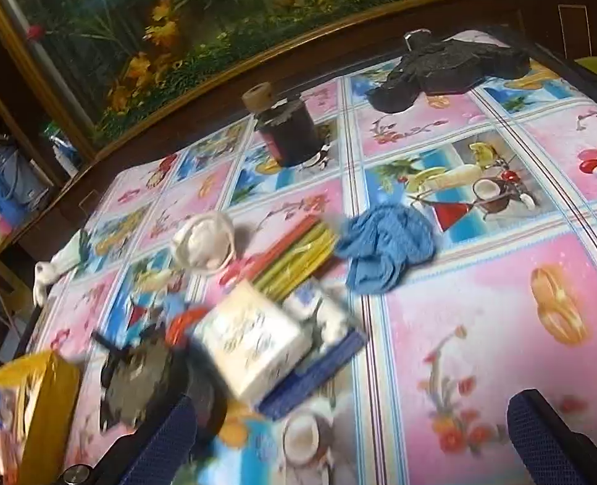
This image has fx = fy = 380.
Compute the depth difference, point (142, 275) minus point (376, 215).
About 17.6 cm.
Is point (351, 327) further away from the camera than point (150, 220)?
No.
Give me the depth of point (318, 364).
About 19.1 cm.
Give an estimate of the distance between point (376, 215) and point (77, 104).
About 158.6 cm.
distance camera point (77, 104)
About 132.2 cm.
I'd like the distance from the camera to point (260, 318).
About 19.4 cm.
